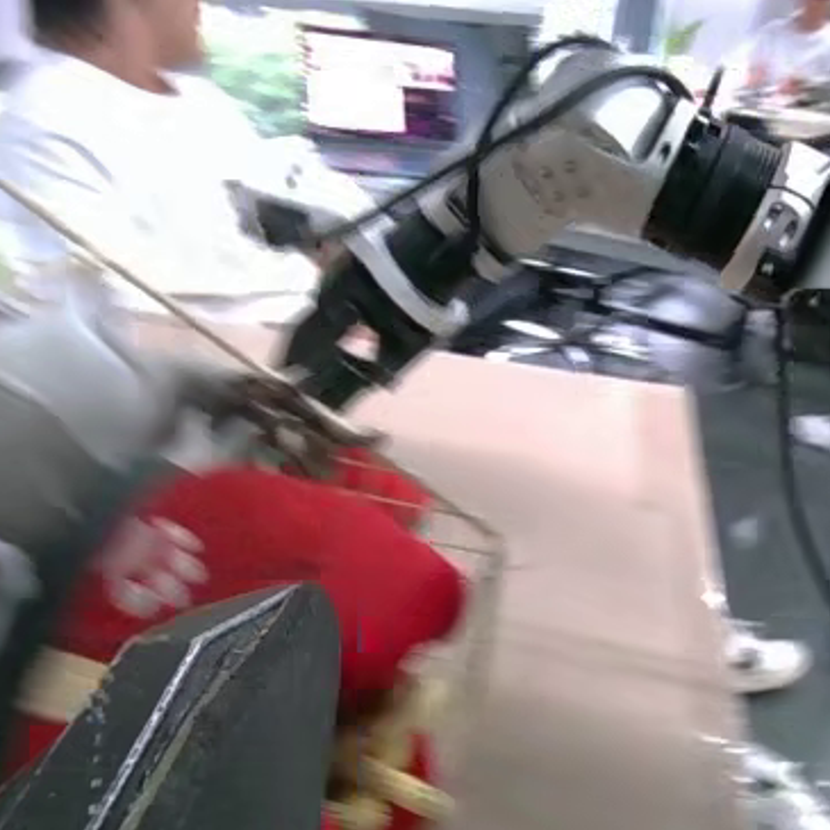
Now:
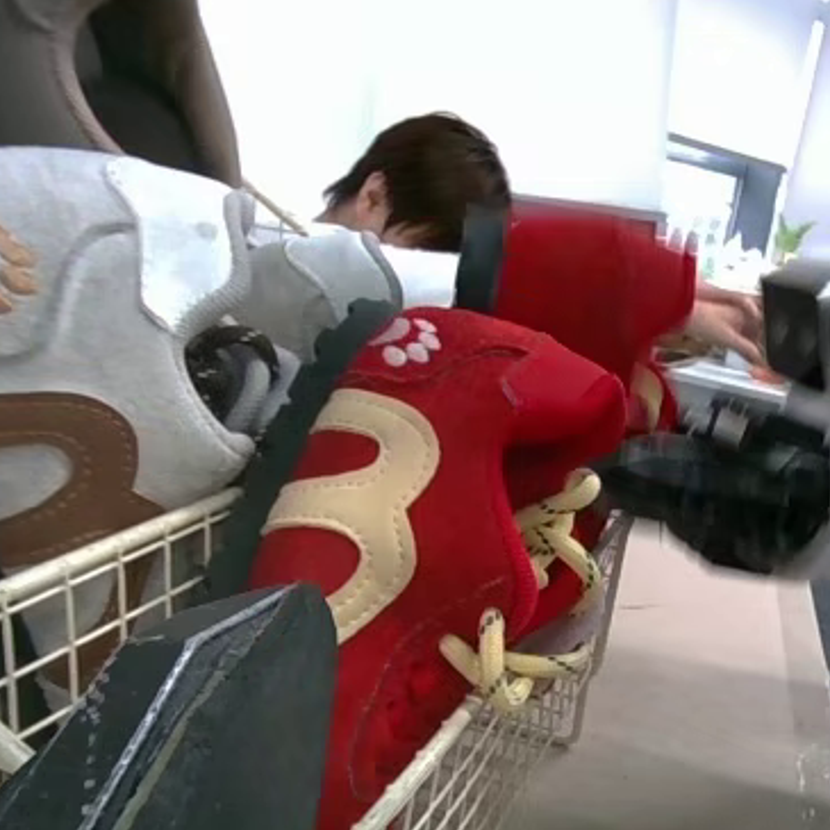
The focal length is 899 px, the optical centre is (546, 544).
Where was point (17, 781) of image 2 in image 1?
on the gripper
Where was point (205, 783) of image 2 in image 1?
on the gripper
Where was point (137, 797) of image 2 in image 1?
on the gripper
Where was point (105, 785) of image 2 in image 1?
on the gripper
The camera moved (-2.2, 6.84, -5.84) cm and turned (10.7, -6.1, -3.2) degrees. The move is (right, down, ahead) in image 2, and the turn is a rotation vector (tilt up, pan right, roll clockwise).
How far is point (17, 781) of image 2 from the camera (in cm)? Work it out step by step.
Match in image 1: it moves with the camera, so can't triangulate
Depth ~ 6.1 cm
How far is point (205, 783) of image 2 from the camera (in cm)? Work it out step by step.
Match in image 1: it moves with the camera, so can't triangulate
Depth ~ 6.5 cm
